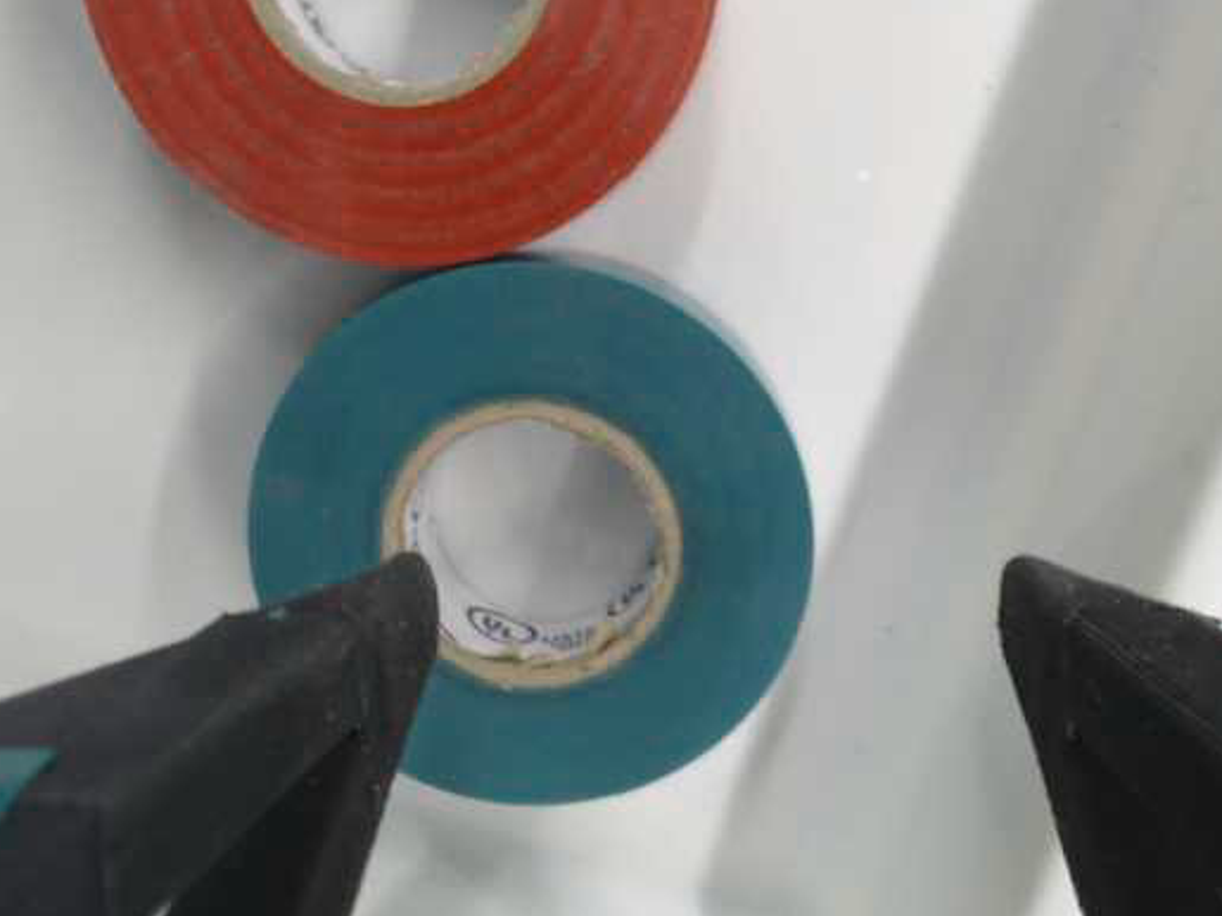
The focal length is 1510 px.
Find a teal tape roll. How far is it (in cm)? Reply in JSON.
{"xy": [466, 345], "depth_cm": 18.1}
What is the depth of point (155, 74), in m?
0.174
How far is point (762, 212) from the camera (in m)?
0.198
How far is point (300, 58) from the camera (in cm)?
17.4
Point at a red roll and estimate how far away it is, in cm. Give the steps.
Position in the image: (466, 176)
Edge pixels: (141, 121), (667, 121)
Size in the image = 667 − 141 = 526 px
Actual size ≈ 6.2 cm
Depth = focal length × actual size ÷ size in the image = 1510 × 6.2 ÷ 526 = 17.8 cm
